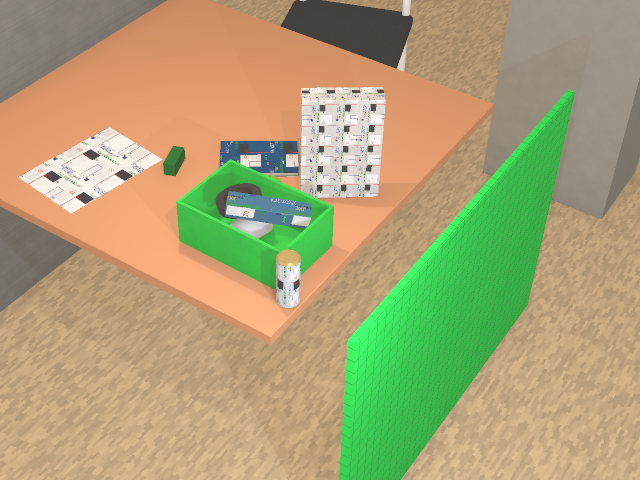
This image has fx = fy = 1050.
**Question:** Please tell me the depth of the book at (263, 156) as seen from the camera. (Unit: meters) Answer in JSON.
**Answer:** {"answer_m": 2.71}

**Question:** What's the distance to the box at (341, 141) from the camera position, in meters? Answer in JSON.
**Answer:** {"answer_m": 2.49}

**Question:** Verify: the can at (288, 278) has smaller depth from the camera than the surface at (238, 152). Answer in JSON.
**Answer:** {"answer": true}

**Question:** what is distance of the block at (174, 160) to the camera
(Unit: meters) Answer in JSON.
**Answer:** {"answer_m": 2.64}

